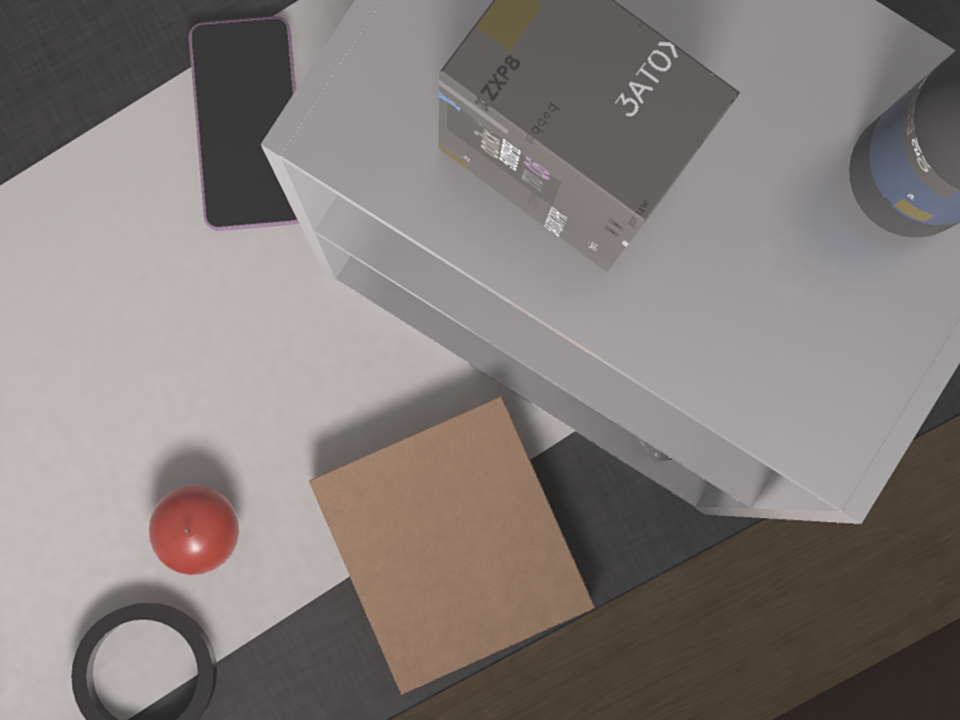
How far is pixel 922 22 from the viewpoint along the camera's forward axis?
1.344 meters

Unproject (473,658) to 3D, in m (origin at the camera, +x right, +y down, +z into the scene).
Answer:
(-0.004, 0.203, 1.261)

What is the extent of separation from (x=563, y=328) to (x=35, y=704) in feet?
2.055

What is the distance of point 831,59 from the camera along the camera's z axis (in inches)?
33.43

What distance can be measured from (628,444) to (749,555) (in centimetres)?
73.2

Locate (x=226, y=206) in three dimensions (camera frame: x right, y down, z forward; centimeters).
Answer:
(-18.0, -10.9, 131.3)

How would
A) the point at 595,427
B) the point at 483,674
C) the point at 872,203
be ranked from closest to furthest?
the point at 872,203, the point at 595,427, the point at 483,674

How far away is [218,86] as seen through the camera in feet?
4.328

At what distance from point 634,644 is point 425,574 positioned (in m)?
0.767

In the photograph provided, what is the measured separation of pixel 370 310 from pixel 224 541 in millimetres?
195

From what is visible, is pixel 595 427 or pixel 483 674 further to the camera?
pixel 483 674

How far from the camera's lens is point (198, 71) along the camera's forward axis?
1320 millimetres

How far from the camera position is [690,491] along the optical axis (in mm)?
1304

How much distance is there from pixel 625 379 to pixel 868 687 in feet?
3.078

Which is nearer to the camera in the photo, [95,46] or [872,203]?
[872,203]

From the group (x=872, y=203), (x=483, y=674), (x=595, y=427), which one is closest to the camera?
(x=872, y=203)

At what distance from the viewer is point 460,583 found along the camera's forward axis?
1264mm

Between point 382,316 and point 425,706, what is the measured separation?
0.770 m

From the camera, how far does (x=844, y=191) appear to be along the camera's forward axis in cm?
84.5

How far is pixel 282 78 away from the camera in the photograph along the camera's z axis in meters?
1.321

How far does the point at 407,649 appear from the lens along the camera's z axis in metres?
1.260

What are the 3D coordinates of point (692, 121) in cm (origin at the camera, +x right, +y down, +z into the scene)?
(7.9, -8.9, 69.0)
